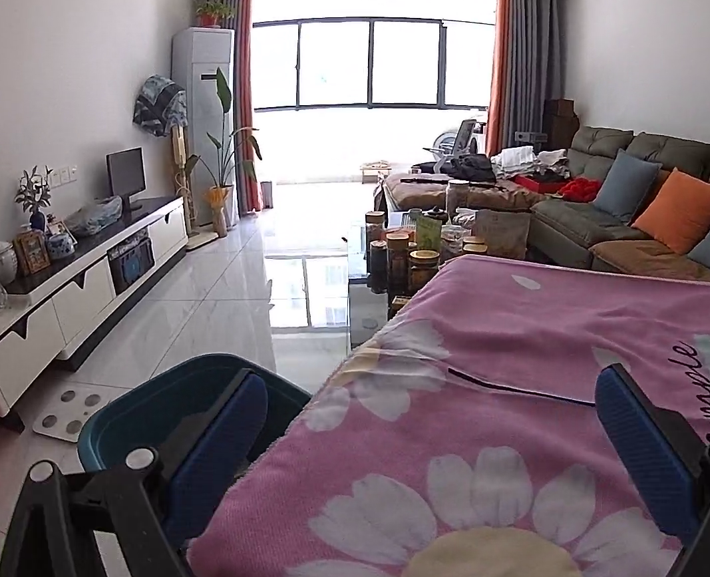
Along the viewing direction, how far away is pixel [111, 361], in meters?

1.54

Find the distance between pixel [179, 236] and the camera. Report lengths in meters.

2.65

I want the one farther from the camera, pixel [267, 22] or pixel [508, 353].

pixel [267, 22]

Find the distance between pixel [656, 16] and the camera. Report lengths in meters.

1.71

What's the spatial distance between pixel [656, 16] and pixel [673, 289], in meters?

2.76

